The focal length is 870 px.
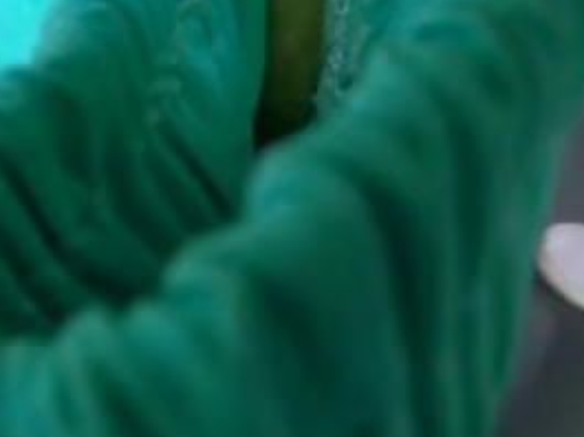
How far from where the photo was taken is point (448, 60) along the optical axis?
76 millimetres

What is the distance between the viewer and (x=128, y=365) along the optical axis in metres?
0.06

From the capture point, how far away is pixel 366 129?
0.07 metres

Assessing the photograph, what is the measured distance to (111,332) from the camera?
0.205 feet

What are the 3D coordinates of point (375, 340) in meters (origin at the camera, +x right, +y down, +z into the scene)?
(0.006, 0.009, 0.068)

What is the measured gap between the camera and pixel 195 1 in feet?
0.26

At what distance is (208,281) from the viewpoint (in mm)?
64

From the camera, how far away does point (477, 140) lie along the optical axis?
0.244 ft

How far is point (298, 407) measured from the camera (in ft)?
0.21

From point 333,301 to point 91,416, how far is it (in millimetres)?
20

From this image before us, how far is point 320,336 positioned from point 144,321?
0.042 ft

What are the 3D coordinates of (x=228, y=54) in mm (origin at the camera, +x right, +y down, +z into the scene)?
(-6, -16, 82)

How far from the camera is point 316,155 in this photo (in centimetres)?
7.1

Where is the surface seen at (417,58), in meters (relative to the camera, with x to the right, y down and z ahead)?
(0.010, -0.014, 0.076)
